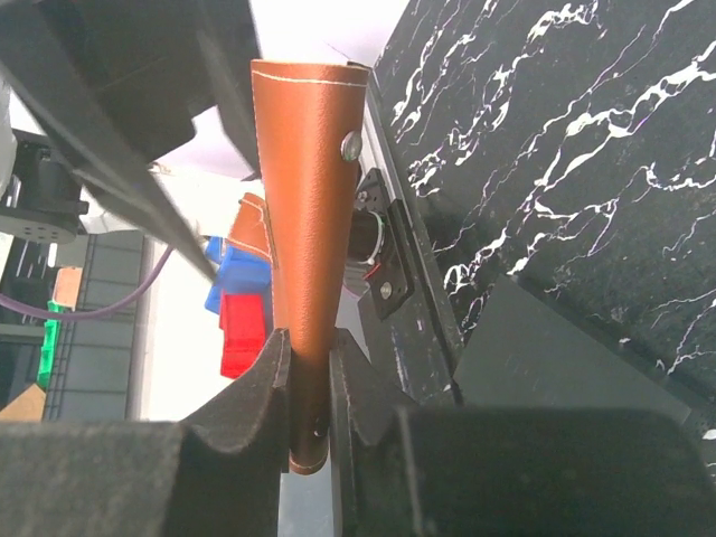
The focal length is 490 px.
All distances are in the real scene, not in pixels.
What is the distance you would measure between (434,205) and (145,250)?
8.018 ft

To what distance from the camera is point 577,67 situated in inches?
14.72

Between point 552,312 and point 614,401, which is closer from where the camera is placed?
point 614,401

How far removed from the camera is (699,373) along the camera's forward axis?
27.4 cm

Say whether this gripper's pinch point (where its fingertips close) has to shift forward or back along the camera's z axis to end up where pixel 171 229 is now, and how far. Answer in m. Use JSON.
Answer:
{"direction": "forward", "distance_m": 0.044}

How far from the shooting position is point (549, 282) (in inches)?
14.61

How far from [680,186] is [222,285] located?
0.790 meters

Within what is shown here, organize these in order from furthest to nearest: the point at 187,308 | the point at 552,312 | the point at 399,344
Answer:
the point at 187,308 > the point at 399,344 > the point at 552,312

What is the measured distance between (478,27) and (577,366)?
1.141 ft

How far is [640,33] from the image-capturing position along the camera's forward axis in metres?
0.333

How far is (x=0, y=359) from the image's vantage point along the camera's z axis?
2.410 meters

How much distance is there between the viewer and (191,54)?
19.9 centimetres

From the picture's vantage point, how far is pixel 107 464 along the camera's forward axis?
0.030m

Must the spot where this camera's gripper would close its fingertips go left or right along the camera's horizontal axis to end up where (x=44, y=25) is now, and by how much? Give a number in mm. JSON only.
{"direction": "left", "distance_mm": 78}

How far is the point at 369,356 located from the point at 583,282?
0.980ft

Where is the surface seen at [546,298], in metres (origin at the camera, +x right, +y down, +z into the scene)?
(0.133, 0.021, 0.354)

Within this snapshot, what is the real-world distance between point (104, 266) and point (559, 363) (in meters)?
2.610

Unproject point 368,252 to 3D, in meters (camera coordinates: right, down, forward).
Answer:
(0.011, -0.019, 0.584)

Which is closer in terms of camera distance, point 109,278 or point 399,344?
point 399,344

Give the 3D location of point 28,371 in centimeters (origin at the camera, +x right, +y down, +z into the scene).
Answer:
(-177.2, 55.7, 245.1)

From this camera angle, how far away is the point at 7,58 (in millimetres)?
143

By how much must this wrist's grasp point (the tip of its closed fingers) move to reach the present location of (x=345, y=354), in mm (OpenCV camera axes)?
(17, 1, -35)

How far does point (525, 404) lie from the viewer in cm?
34.2

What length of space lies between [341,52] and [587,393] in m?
0.613

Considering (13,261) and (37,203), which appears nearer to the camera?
(37,203)

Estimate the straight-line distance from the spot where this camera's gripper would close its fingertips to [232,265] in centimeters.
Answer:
77.9

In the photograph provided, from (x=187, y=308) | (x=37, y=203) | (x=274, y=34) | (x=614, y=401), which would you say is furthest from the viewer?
(x=187, y=308)
